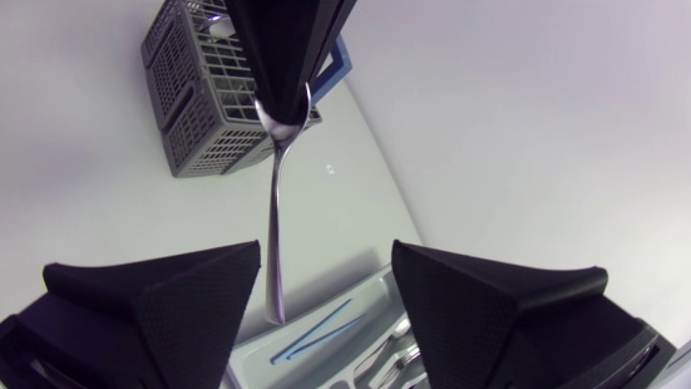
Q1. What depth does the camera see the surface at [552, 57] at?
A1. Approx. 49.2 cm.

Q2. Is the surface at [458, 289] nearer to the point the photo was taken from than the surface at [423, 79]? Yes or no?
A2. Yes.

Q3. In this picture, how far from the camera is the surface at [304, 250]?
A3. Approx. 39.3 cm.

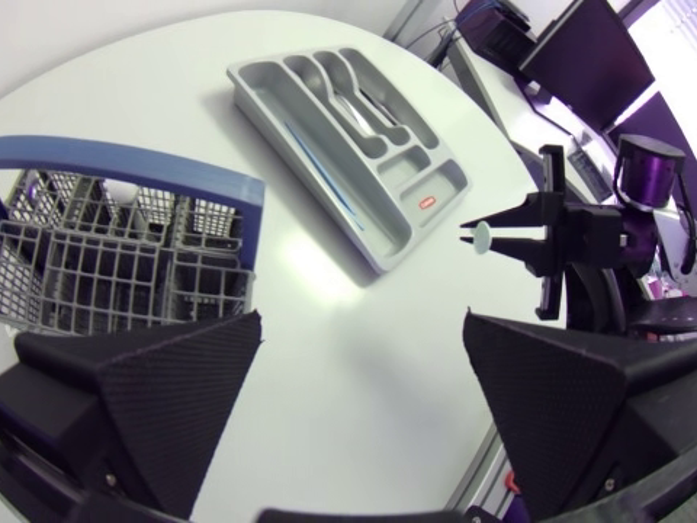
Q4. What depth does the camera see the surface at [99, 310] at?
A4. Approx. 16.9 cm.

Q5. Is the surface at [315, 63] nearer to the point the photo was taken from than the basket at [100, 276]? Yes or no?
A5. No.

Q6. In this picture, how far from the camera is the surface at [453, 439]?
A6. Approx. 37.5 cm.

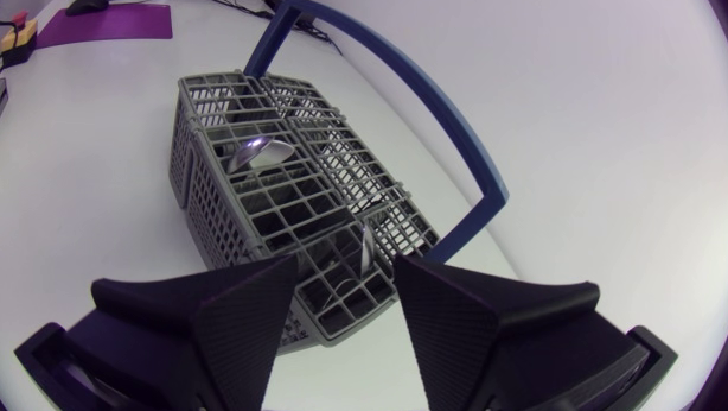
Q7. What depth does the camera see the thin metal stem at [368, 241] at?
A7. Approx. 16.8 cm.

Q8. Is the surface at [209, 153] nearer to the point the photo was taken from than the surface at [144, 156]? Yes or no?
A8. Yes.

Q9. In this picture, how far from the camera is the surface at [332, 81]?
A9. Approx. 61.5 cm.

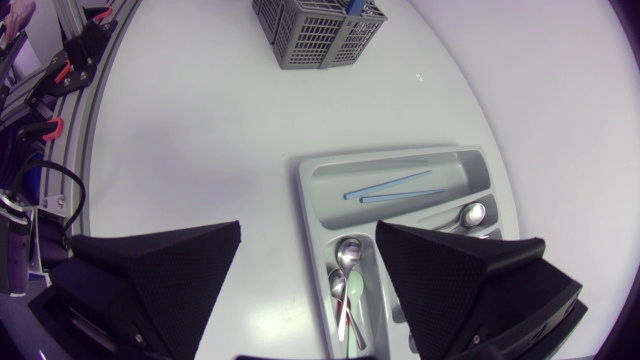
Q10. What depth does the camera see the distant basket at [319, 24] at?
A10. Approx. 26.3 cm.

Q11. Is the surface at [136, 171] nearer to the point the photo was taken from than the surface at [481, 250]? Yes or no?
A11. No.

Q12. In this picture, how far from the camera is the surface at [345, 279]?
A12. Approx. 24.2 cm.

